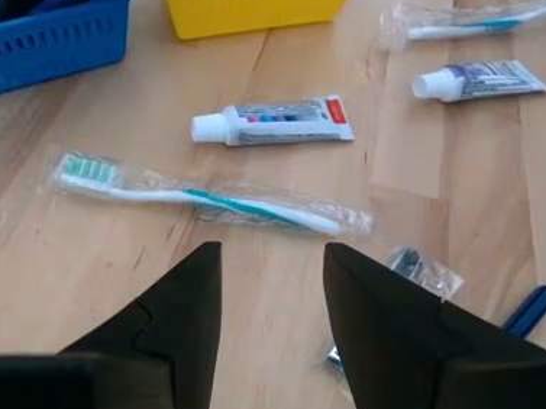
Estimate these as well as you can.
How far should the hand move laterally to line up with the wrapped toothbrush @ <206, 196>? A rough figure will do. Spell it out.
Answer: twenty-five millimetres to the left
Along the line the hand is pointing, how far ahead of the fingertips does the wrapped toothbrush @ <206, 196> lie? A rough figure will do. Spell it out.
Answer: one hundred forty-seven millimetres
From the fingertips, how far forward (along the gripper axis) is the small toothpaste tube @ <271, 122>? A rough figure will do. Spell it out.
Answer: one hundred eighty-one millimetres
